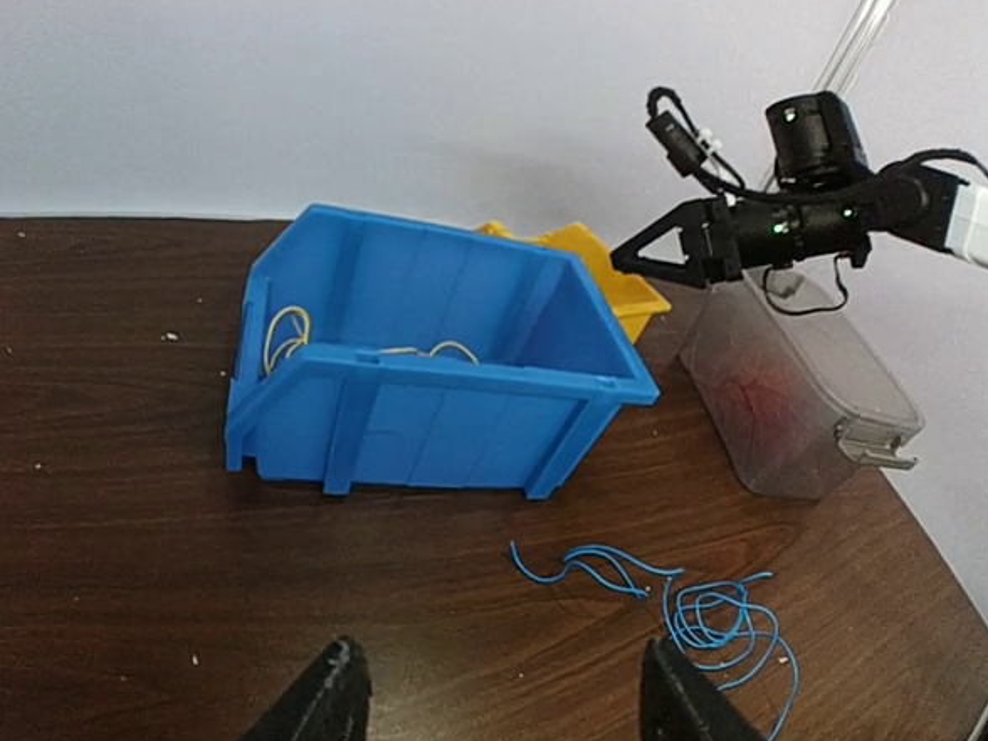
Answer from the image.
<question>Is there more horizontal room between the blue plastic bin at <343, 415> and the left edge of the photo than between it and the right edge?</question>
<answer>no</answer>
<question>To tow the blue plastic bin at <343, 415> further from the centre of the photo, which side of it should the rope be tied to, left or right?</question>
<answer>left</answer>
